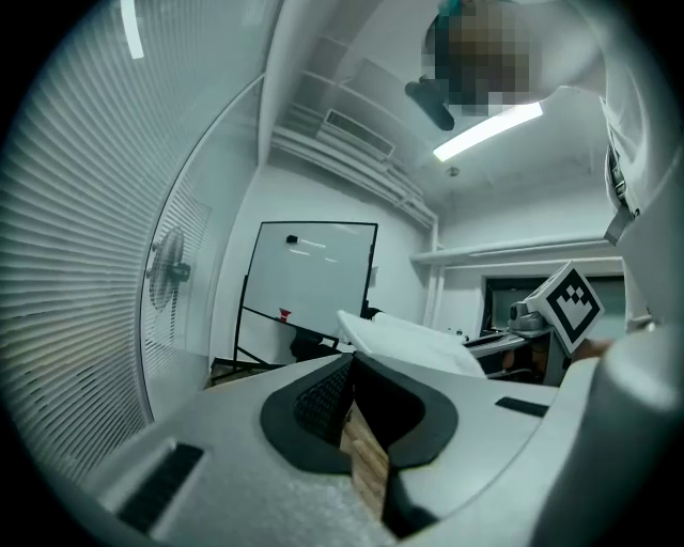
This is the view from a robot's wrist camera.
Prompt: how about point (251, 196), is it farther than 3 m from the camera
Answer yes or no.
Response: No.

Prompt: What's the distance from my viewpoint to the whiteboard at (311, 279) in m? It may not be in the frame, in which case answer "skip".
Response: About 1.21 m.

